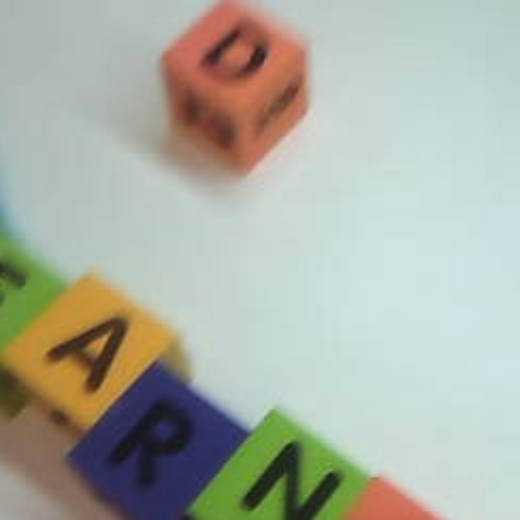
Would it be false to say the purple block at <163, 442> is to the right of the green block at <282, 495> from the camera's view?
Yes.
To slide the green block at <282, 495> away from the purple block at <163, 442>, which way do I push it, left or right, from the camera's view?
Right.
